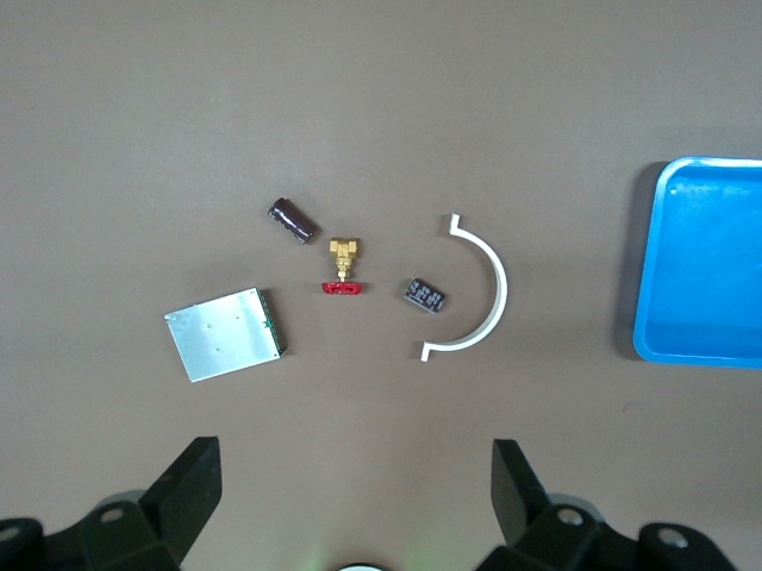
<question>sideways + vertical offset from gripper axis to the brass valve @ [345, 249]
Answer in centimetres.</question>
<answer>Left by 4.1 cm, up by 7.7 cm</answer>
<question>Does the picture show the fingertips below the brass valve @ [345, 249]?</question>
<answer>Yes</answer>
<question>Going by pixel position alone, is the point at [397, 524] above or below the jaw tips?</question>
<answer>Below</answer>
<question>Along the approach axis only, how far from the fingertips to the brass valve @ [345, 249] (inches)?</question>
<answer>~17.3 in</answer>
